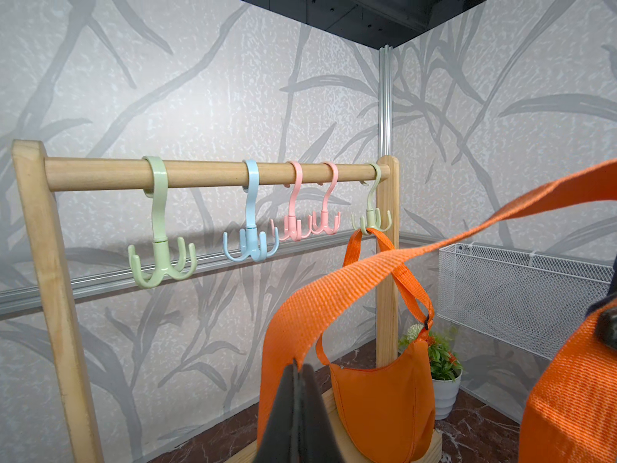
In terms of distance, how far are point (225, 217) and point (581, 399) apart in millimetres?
616

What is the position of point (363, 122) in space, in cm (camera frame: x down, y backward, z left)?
(-33.8, -86.8, -18.2)

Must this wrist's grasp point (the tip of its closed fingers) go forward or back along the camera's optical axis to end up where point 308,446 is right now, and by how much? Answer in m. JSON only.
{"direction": "back", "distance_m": 0.035}

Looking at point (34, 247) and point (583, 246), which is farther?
point (583, 246)

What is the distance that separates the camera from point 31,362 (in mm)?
451

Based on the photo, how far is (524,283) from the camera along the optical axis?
2.093 ft

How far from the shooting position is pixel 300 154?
74.2 cm

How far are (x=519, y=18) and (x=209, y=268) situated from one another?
88.1 centimetres

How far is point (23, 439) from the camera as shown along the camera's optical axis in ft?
1.49

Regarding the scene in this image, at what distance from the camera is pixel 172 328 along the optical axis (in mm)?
590

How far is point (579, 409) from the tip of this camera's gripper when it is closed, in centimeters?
15.2

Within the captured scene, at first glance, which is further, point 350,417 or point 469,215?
point 469,215

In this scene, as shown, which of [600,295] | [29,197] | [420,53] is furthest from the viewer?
[420,53]

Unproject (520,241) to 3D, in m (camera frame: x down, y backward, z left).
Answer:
(0.022, -0.655, -0.517)

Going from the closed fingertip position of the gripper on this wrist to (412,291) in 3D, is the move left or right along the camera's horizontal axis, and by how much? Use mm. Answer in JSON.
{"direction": "right", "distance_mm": 186}

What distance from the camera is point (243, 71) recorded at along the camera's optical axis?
61.4 cm

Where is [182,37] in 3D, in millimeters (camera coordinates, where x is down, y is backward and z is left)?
(-380, -531, 264)

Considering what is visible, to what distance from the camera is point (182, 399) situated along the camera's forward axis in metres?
0.62

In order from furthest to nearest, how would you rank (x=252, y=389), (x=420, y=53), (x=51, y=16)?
(x=420, y=53) → (x=252, y=389) → (x=51, y=16)

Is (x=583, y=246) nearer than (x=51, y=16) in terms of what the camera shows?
No

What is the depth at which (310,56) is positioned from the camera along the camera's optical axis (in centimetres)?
71.4

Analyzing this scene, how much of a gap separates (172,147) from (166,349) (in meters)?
0.43

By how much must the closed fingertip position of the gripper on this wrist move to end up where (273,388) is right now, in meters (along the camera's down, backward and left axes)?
(0.008, -0.006, 0.010)

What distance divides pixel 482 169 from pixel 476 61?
0.26 meters

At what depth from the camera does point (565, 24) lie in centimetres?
54.8

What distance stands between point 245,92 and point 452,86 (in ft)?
1.86

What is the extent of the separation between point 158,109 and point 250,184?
35.4 cm
